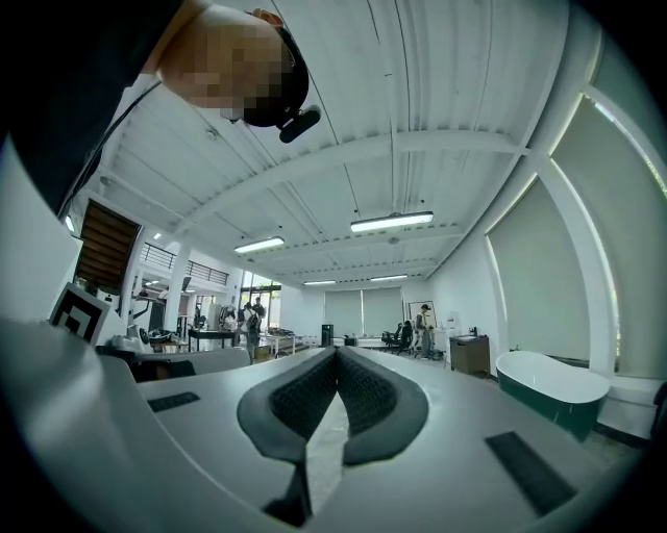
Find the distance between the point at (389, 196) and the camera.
~211 centimeters.
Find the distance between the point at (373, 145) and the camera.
~128 centimeters.
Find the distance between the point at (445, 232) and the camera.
~269 centimeters.
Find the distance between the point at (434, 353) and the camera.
~381 centimeters.
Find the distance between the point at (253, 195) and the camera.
~203 centimeters.
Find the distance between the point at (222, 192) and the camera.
~190 centimeters.
